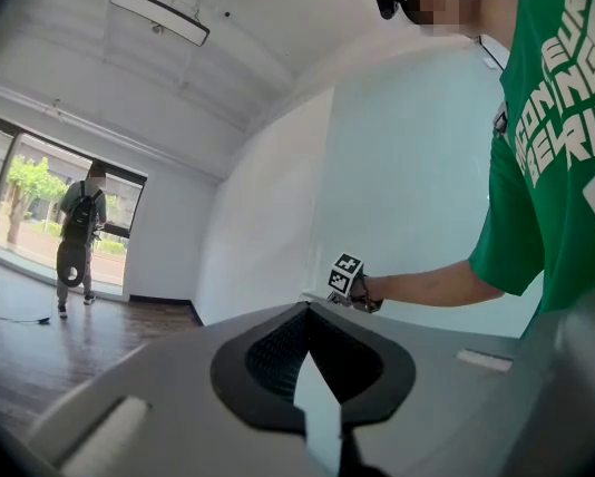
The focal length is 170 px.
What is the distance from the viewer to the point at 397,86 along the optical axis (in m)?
0.69

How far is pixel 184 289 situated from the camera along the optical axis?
2.18 metres

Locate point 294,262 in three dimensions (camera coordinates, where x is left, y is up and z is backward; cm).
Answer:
(1.7, -14.4, -100.7)

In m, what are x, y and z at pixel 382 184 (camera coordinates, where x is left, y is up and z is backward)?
(-0.404, 0.253, -0.712)

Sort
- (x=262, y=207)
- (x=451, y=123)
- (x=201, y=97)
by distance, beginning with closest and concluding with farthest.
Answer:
(x=451, y=123) < (x=262, y=207) < (x=201, y=97)

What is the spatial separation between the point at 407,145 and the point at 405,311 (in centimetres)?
75.1

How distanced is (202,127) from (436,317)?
3196 mm

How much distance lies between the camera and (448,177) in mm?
513

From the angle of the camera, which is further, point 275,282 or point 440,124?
point 275,282

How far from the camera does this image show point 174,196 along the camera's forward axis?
6.700 ft

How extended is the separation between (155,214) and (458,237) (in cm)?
291.0

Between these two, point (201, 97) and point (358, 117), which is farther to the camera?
point (201, 97)

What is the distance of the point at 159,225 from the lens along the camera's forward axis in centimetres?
194.9

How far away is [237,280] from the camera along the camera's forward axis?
1.41 m

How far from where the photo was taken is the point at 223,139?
2.29 metres

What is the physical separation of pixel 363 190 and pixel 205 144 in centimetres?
248.1

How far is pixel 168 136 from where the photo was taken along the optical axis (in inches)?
70.39

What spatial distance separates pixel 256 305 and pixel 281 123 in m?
1.73

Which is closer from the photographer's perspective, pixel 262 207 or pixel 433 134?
pixel 433 134

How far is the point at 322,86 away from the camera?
3.987 ft

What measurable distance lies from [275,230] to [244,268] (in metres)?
0.46

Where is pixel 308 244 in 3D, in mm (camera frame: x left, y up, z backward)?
(-60, -36, -962)

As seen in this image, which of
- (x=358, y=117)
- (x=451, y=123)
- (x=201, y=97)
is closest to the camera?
(x=451, y=123)
